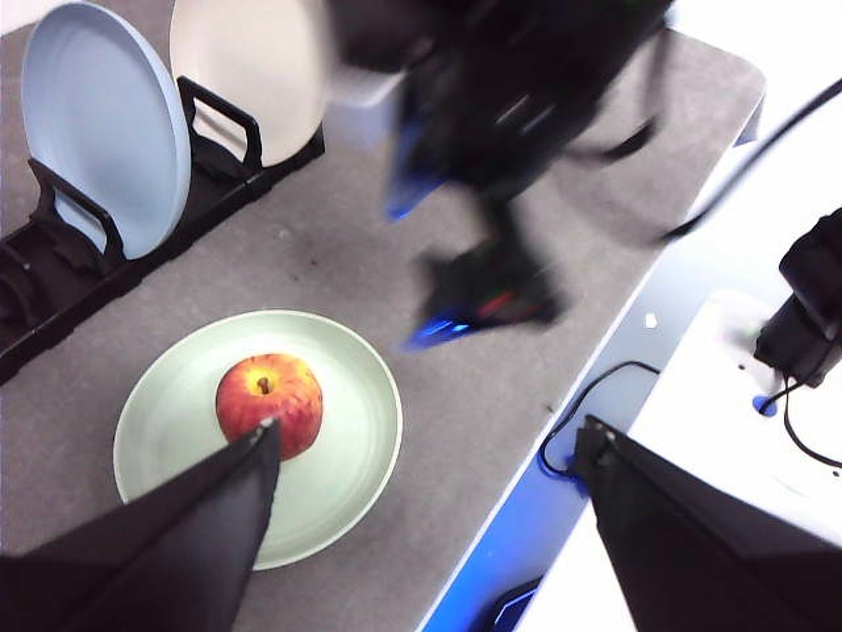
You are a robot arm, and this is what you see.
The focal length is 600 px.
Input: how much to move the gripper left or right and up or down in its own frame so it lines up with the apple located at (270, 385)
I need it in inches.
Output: 4.4in to the left, 4.6in down
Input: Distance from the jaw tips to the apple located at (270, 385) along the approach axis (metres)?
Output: about 0.257m
